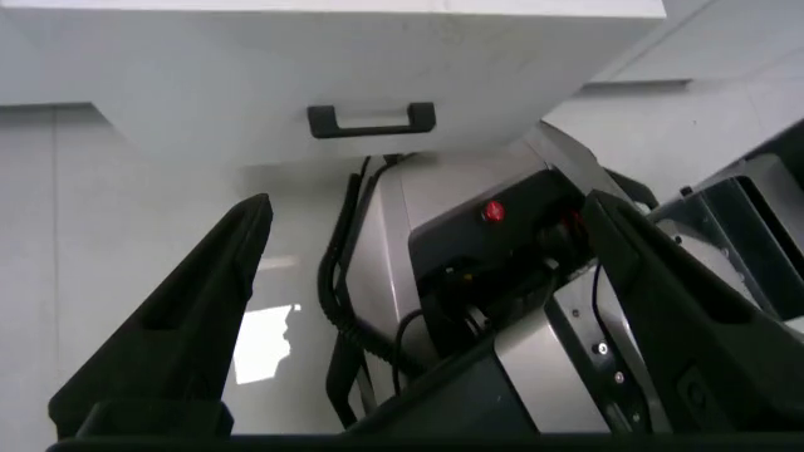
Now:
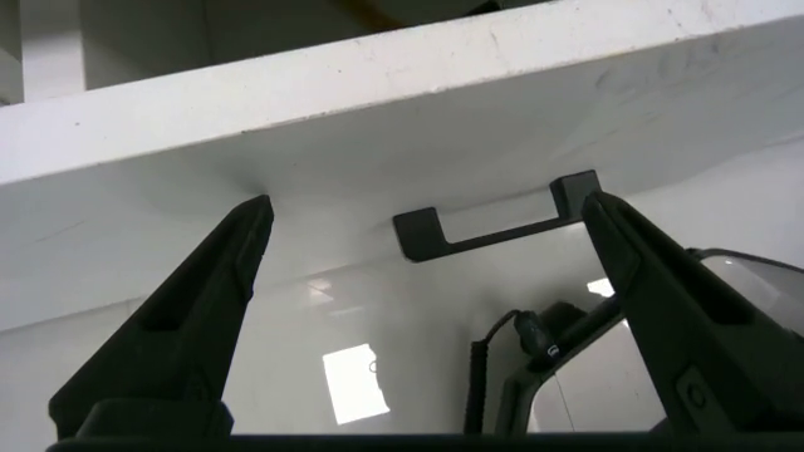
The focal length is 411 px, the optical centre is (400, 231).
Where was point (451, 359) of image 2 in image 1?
[337, 202]
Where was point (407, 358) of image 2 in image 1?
[301, 196]
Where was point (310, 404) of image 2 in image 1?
[214, 219]
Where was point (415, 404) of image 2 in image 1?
[303, 233]
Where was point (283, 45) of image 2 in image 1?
out of view
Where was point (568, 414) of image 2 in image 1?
[406, 189]
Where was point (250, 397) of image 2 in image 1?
[160, 205]
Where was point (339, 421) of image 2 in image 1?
hidden
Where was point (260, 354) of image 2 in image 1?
[174, 172]
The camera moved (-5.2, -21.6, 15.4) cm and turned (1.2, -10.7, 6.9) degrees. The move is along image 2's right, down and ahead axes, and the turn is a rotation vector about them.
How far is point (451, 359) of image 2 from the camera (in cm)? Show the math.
Match in image 1: (337, 202)
Lens distortion: small
Corrected for the turn = (337, 202) rotated by (-1.2, 10.7, -6.9) degrees = (412, 214)
Shift in y = 214 - 359 = -145 px
Pixels from centre = 214 - 231 = -17 px
Depth = (focal length * move down - pixels from centre * move ahead) / shift = (411 * (-21.6) - (-17) * 15.4) / (-145) = (-8877.6 - (-261.8)) / (-145) = -8615.8 / (-145) = 59.4 cm
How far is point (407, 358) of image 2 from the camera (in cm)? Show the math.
Match in image 1: (301, 196)
Lens distortion: small
Corrected for the turn = (301, 196) rotated by (-1.2, 10.7, -6.9) degrees = (377, 213)
Shift in y = 213 - 358 = -145 px
Pixels from centre = 213 - 231 = -18 px
Depth = (focal length * move down - pixels from centre * move ahead) / shift = (411 * (-21.6) - (-18) * 15.4) / (-145) = (-8877.6 - (-277.2)) / (-145) = -8600.4 / (-145) = 59.3 cm
